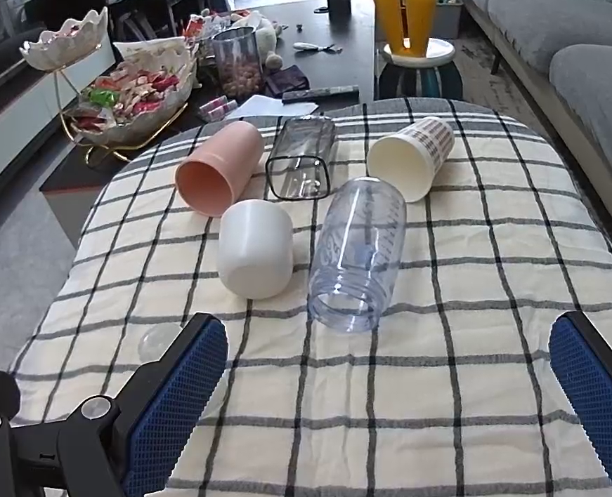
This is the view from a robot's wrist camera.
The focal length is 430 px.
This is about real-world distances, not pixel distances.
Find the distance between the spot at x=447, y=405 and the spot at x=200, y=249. 11.2 in.
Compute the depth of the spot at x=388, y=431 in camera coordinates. 10.9 in.
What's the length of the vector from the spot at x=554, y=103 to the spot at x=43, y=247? 69.0 in.
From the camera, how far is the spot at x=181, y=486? 10.6 in.
